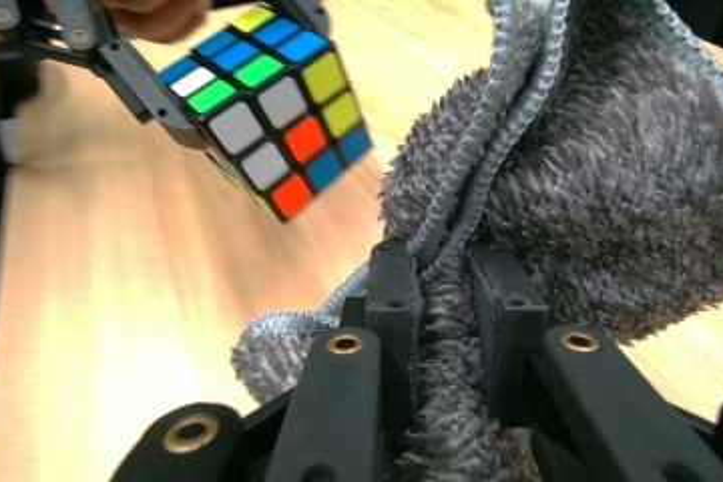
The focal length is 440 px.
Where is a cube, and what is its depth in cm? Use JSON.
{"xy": [266, 107], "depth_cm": 15.1}
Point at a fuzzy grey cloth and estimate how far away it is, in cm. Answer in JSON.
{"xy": [617, 189], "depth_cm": 8.6}
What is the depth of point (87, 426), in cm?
18.2
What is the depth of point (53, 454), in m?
0.175
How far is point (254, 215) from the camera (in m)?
0.265
